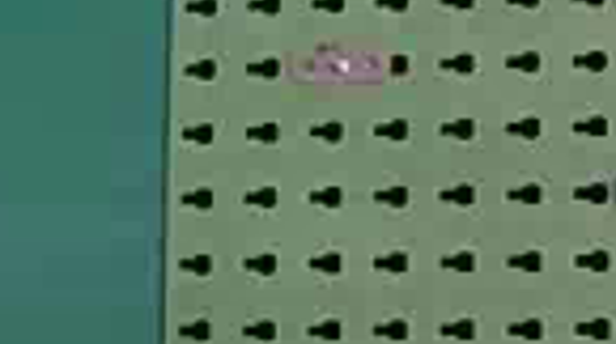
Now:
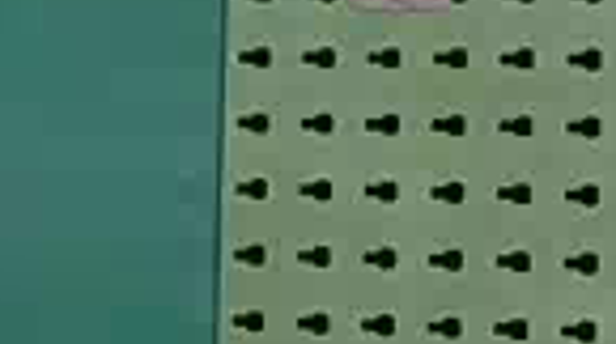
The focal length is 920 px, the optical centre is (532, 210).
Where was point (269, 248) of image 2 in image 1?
[214, 323]
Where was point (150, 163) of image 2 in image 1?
[93, 242]
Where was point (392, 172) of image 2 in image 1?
[336, 244]
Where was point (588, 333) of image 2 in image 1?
out of view
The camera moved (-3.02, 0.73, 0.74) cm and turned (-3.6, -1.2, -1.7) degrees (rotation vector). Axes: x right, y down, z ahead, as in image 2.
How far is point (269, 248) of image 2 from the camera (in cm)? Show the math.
Same point in image 1: (214, 323)
Lens distortion: small
With the camera's turn undone = (214, 323) rotated by (3.6, 1.2, 1.7) degrees = (235, 255)
Disparity in x = 235 - 269 = -34 px
Pixels from centre = 235 - 532 = -297 px
Depth = (focal length · move right - pixels from centre · move ahead) / disparity = (920 · (-3.02) - (-297) · 0.74) / (-34) = (-2778.4 - (-219.78)) / (-34) = -2558.62 / (-34) = 75.3 cm
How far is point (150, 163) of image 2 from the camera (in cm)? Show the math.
Same point in image 1: (93, 242)
Lens distortion: small
With the camera's turn undone = (93, 242) rotated by (3.6, 1.2, 1.7) degrees = (116, 172)
Disparity in x = 116 - 150 = -34 px
Pixels from centre = 116 - 532 = -416 px
Depth = (focal length · move right - pixels from centre · move ahead) / disparity = (920 · (-3.02) - (-416) · 0.74) / (-34) = (-2778.4 - (-307.84)) / (-34) = -2470.56 / (-34) = 72.7 cm
